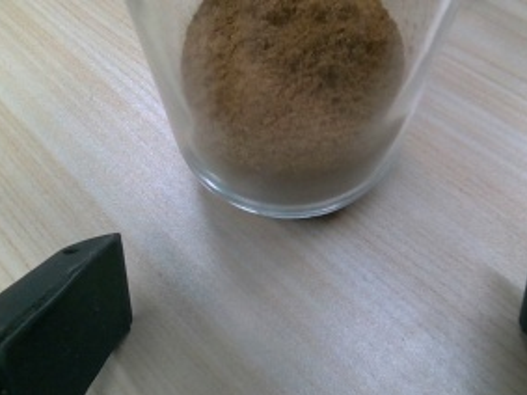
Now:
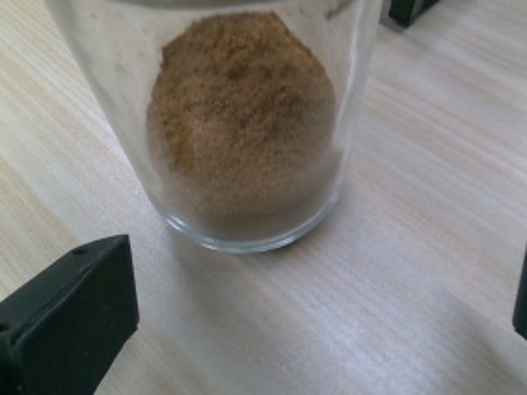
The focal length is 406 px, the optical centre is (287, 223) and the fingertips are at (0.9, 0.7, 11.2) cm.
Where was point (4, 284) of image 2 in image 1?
[19, 250]
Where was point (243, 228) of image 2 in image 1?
[290, 189]
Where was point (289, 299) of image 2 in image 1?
[338, 270]
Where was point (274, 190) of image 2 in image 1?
[336, 143]
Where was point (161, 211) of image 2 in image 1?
[196, 167]
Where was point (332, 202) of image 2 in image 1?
[385, 166]
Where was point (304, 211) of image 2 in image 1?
[364, 171]
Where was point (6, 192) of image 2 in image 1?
[17, 150]
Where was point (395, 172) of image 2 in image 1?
[451, 134]
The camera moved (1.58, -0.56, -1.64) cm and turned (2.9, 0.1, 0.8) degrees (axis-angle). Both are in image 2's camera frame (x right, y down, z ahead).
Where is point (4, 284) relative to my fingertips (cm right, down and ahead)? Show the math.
Match in image 1: (19, 250)
Lens distortion: small
Without the rotation = (19, 250) rotated by (-2.9, -0.1, -0.8) degrees = (17, 275)
Shift in x = 17 - 4 = 13 px
Pixels from centre = 17 - 287 = -270 px
Depth = (focal length * move right - pixels from centre * move ahead) / shift = (406 * 1.58 - (-270) * (-1.64)) / 13 = (641.48 - 442.8) / 13 = 198.68 / 13 = 15.3 cm
Right of the camera = (x - centre x) * depth / focal length = (4 - 287) * 15.3 / 406 = -10.7 cm
Down from the camera = (y - centre y) * depth / focal length = (284 - 223) * 15.3 / 406 = 2.3 cm
Offset = (right, down, depth) - fingertips = (-10.7, 2.3, 15.3) - (0.9, 0.7, 11.2) = (-11.6, 1.6, 4.1) cm
Would the fingertips close on that exact spot? no
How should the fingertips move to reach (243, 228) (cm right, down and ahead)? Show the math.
Match in image 1: (290, 189)
Lens distortion: small
Without the rotation = (290, 189) rotated by (-2.9, -0.1, -0.8) degrees = (289, 210)
Shift in x = 289 - 243 = 46 px
Pixels from centre = 289 - 287 = 2 px
Depth = (focal length * move right - pixels from centre * move ahead) / shift = (406 * 1.58 - 2 * (-1.64)) / 46 = (641.48 - (-3.28)) / 46 = 644.76 / 46 = 14.0 cm
Right of the camera = (x - centre x) * depth / focal length = (243 - 287) * 14.0 / 406 = -1.5 cm
Down from the camera = (y - centre y) * depth / focal length = (228 - 223) * 14.0 / 406 = 0.2 cm
Offset = (right, down, depth) - fingertips = (-1.5, 0.2, 14.0) - (0.9, 0.7, 11.2) = (-2.4, -0.5, 2.8) cm
Would the fingertips close on that exact spot? no
